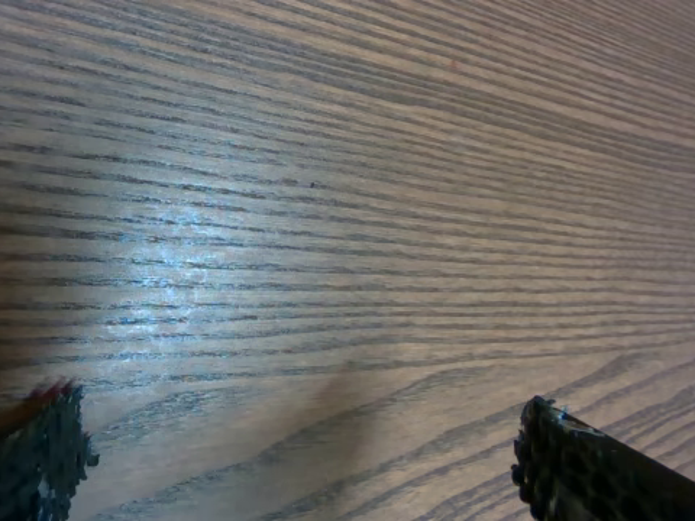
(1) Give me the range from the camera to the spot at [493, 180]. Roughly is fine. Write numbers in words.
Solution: Seventeen centimetres.
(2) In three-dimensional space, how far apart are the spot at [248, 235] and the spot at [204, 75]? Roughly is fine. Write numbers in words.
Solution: Four centimetres.
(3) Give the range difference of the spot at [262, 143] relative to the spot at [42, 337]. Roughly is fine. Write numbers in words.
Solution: Three centimetres.
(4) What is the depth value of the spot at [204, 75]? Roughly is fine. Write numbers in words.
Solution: Eleven centimetres.
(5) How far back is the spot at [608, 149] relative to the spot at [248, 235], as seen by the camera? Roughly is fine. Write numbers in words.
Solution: Nine centimetres.
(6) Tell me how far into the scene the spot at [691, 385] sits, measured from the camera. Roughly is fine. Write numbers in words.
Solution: Twenty-three centimetres.
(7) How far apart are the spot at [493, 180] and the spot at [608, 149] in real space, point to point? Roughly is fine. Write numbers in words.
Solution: Seven centimetres.
